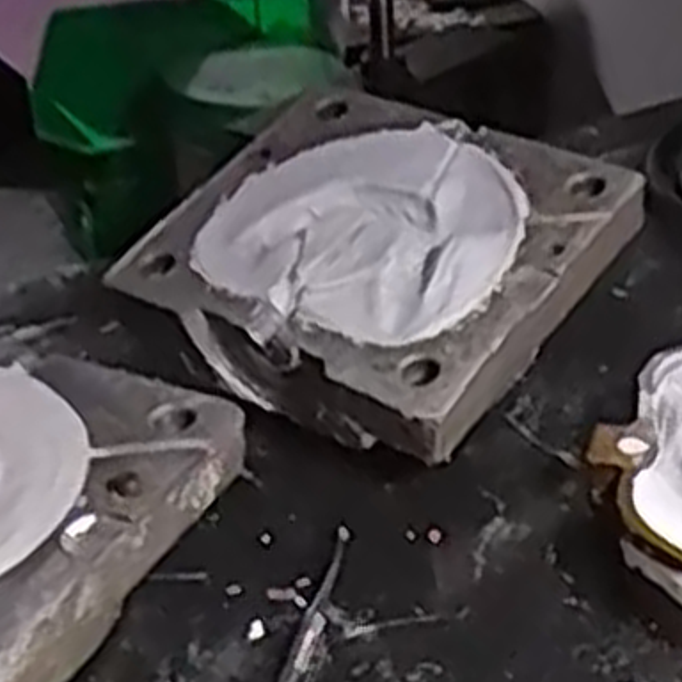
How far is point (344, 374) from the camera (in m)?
0.400
